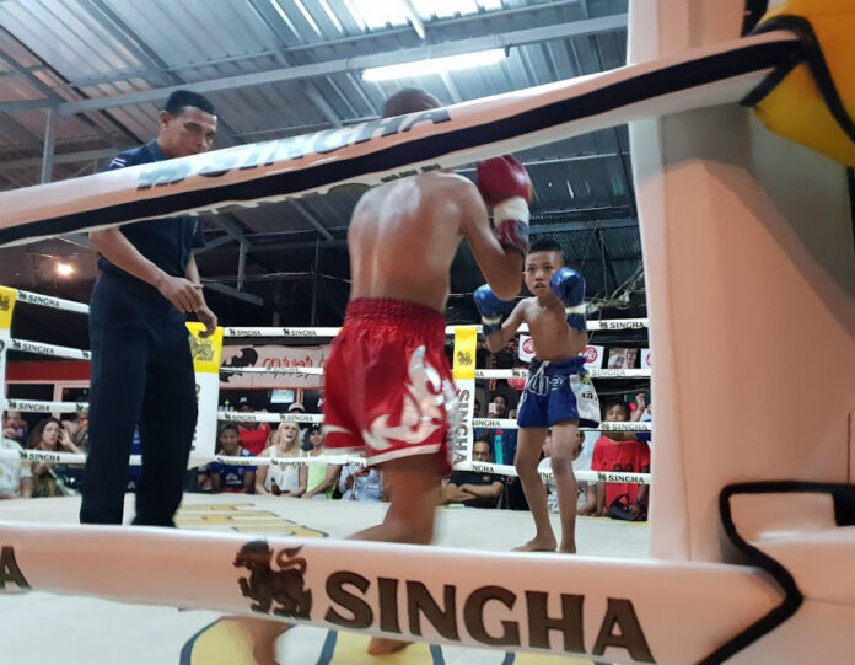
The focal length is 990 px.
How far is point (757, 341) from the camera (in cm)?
222.7
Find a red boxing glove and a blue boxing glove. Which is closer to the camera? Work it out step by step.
Red boxing glove: pixel (506, 199), depth ≈ 285.1 cm
Blue boxing glove: pixel (570, 295), depth ≈ 430.0 cm
Depths: 285.1 < 430.0
Closer to the camera: red boxing glove
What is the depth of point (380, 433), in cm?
282.8
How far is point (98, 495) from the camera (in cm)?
317.8
